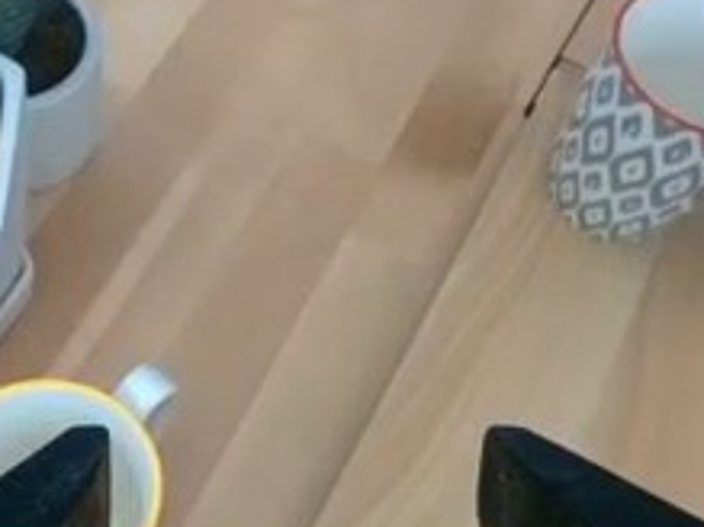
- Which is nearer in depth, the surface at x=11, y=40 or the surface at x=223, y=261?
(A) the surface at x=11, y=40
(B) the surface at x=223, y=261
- A
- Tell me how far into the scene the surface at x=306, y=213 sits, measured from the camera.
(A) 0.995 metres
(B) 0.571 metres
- B
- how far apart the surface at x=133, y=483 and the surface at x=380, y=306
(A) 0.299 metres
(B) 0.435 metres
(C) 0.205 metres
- C
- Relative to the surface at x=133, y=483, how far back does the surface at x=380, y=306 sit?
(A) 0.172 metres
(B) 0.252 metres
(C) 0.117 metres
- A
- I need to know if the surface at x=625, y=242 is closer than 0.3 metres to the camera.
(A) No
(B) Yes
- A
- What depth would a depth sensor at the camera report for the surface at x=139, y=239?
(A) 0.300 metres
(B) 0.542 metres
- B
